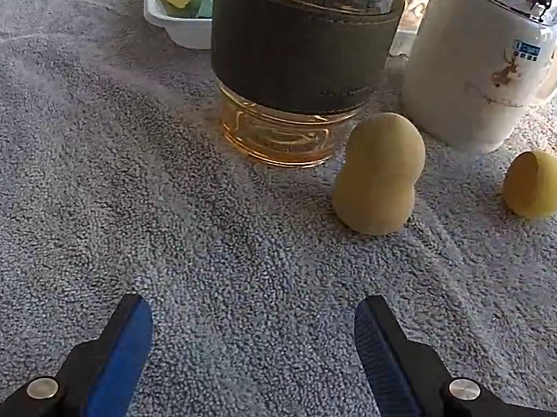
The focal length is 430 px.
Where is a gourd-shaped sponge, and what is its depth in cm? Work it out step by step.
Location: (378, 184)
Edge pixels: (343, 163), (415, 186)
Apparent size = √((415 - 343)² + (186 - 163)²) = 76 px
Real size ≈ 3.2 cm
Depth = focal length · real size / apparent size = 430 · 3.2 / 76 = 18.1 cm
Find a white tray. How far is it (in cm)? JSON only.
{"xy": [178, 28], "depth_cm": 26.7}
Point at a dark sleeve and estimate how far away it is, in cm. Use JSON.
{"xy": [305, 44], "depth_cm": 16.0}
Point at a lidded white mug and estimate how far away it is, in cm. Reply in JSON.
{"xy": [484, 65], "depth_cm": 20.8}
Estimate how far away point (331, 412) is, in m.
0.138
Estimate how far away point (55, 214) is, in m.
0.185
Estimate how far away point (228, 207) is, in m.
0.196
